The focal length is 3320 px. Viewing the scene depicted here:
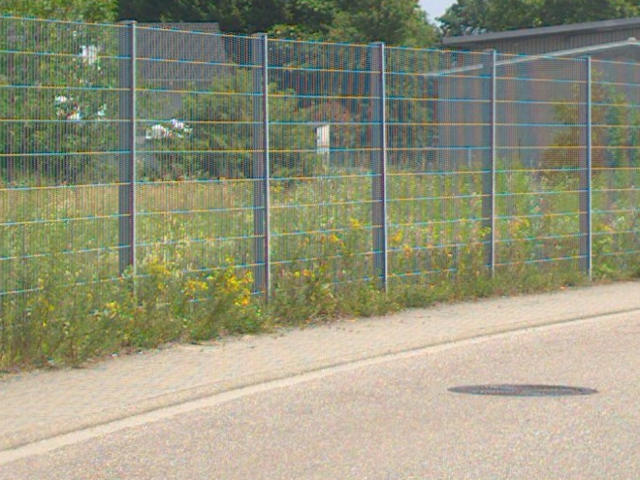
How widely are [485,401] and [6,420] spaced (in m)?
2.93

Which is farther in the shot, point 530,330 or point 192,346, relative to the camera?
point 530,330

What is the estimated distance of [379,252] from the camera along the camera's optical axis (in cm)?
2546

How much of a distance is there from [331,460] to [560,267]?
14.0 metres

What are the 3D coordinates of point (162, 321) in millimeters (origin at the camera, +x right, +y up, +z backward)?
(-1001, -514, -21226)

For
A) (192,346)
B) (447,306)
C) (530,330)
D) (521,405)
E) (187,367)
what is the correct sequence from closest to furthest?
(521,405) < (187,367) < (192,346) < (530,330) < (447,306)

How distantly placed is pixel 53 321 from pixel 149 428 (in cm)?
333

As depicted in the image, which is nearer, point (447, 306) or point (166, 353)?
point (166, 353)

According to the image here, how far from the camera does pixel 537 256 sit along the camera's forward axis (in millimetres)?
28787

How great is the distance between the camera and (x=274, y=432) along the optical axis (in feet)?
53.7

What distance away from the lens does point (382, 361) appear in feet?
67.8

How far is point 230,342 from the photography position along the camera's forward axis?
21570mm

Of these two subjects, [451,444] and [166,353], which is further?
[166,353]

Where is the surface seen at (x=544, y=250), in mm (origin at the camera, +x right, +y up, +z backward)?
(1942, -89, -28670)

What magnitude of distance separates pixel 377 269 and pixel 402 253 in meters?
0.90

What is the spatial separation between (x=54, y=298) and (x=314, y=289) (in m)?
4.37

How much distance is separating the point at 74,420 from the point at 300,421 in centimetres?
119

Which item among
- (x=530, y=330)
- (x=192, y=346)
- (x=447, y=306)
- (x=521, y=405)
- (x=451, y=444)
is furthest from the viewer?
(x=447, y=306)

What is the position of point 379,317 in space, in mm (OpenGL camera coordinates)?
(442, -572, -24574)

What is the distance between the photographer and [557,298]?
1079 inches

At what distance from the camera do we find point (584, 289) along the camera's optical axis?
28.9m

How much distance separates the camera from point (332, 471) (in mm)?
14528

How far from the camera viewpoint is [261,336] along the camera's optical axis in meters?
22.4
